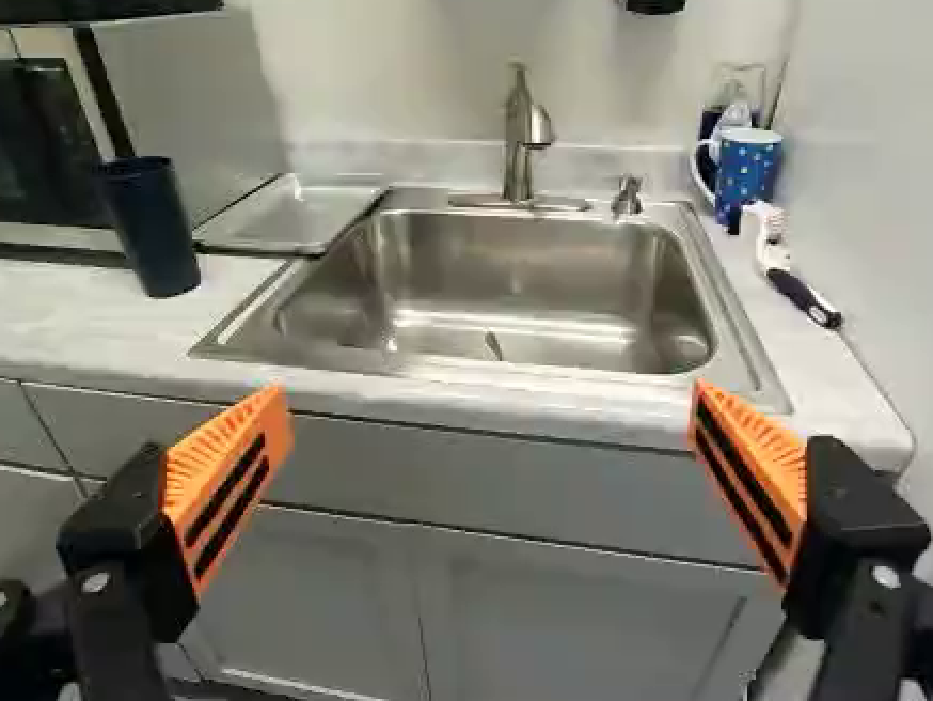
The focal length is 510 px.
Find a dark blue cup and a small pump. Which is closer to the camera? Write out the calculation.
Dark blue cup: pixel (152, 227), depth ≈ 61.0 cm
Small pump: pixel (626, 195), depth ≈ 87.2 cm
Comparison: 61.0 < 87.2
Closer: dark blue cup
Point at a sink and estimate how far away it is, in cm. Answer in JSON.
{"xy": [519, 227], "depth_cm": 89.1}
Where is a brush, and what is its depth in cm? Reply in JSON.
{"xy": [782, 272], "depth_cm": 64.4}
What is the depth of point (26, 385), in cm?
57.0
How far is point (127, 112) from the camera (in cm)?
63.8
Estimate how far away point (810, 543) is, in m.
0.113
